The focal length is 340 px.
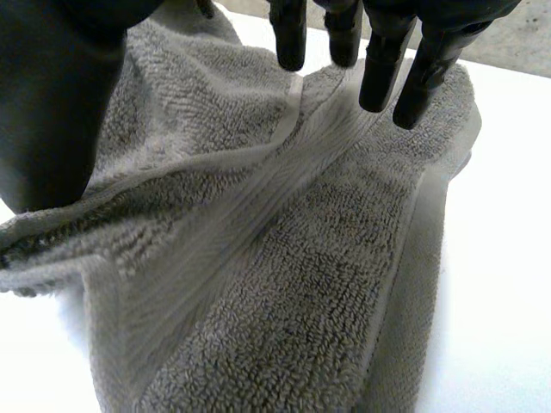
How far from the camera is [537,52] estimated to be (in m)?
0.56

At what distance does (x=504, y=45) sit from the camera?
1.915 feet

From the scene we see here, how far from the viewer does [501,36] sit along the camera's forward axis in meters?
0.58

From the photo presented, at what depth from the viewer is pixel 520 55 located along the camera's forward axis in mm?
576

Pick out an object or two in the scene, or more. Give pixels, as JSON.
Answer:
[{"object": "towel", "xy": [284, 284]}]
